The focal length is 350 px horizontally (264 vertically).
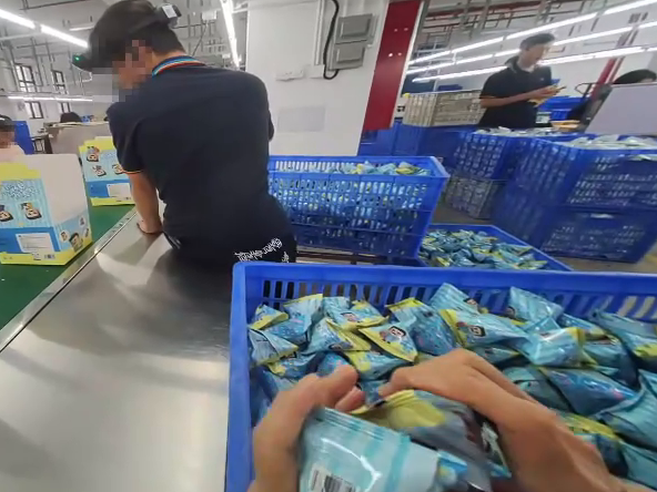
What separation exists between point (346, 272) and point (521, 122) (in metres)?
3.360

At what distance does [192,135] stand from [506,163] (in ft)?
9.050

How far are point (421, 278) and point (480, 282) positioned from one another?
82mm

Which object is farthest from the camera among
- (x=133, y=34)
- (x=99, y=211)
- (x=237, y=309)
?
(x=99, y=211)

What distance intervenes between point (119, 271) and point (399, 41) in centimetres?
231.1

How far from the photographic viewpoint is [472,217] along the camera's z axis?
132.04 inches

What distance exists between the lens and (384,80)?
2363 millimetres

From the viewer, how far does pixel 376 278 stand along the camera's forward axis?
656mm

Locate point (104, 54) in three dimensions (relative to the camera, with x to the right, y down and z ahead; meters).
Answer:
(-0.438, -0.559, 0.603)

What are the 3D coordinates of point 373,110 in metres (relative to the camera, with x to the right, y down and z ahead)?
(0.259, -1.121, 2.478)

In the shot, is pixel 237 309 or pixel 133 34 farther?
pixel 133 34

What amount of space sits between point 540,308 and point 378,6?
7.239 feet

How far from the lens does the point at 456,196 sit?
353.9 centimetres

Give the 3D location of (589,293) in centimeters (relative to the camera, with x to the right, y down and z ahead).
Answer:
(33.6, 8.5, 76.0)

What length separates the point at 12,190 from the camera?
59.7cm

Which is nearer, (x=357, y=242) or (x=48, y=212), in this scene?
(x=48, y=212)

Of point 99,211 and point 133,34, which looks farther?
point 99,211

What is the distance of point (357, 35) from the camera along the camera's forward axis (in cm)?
205.2

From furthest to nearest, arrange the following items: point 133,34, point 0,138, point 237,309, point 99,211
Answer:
point 0,138 > point 99,211 > point 133,34 > point 237,309

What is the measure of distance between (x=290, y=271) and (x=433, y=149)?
3.362m

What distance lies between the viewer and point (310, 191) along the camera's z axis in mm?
1375

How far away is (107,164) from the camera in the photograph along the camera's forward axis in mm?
1121

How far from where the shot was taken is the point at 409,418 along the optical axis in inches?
8.70
